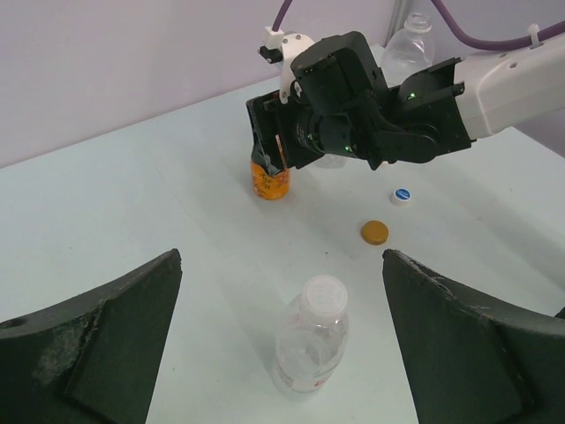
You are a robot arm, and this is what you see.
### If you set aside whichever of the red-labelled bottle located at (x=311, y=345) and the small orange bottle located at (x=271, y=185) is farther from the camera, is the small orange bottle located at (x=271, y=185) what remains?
no

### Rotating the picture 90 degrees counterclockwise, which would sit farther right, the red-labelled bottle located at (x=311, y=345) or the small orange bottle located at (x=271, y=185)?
the red-labelled bottle

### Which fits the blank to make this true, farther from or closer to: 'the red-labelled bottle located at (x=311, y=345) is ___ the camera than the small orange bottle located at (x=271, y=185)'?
closer to

